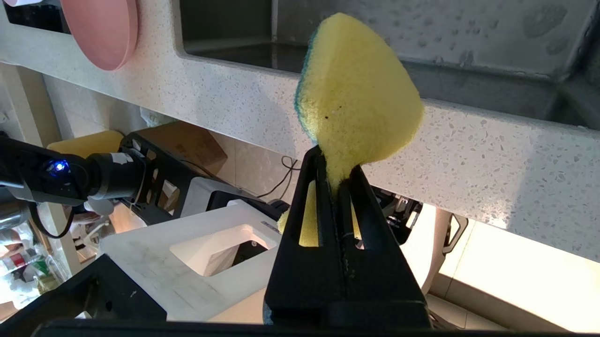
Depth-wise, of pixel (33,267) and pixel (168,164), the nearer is pixel (168,164).
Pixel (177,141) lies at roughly one hundred sixty centimetres from the camera.
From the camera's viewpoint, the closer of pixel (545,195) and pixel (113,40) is pixel (545,195).
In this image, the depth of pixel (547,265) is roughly one hundred six centimetres.
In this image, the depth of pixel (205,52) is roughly forty-six centimetres.
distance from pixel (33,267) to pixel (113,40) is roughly one hundred forty-one centimetres
